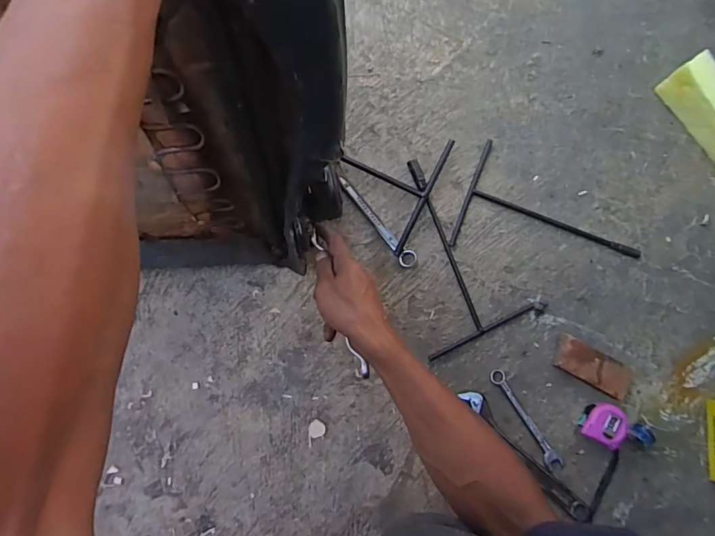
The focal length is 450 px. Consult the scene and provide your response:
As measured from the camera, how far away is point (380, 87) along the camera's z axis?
0.71 meters

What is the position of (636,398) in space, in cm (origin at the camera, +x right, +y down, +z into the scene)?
(42.0, 19.6, 63.8)

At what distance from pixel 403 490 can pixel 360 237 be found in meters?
0.37

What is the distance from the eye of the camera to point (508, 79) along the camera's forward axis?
2.331 feet

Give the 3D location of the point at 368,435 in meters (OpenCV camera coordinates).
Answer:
(0.017, 0.237, 0.640)

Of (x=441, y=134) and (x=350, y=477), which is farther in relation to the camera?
(x=441, y=134)

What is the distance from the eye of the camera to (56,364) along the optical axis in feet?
0.55

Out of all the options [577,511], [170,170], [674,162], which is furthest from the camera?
[674,162]

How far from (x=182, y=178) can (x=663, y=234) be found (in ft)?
2.25

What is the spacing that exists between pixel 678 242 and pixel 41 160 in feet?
2.60

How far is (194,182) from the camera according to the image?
1.498 feet

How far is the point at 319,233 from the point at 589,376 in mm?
437

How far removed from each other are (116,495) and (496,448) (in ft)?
1.70

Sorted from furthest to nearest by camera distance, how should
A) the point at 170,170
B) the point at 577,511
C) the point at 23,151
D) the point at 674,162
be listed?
1. the point at 674,162
2. the point at 577,511
3. the point at 170,170
4. the point at 23,151

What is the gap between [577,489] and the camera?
2.028 feet

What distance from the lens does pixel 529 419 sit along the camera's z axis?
637 mm

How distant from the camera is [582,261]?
66.6 cm

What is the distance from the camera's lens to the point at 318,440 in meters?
0.64

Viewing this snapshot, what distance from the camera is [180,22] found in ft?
1.10

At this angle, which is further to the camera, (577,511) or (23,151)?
(577,511)

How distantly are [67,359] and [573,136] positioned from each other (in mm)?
733

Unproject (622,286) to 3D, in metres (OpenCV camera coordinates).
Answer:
(0.412, 0.029, 0.661)

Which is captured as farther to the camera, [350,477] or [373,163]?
[373,163]
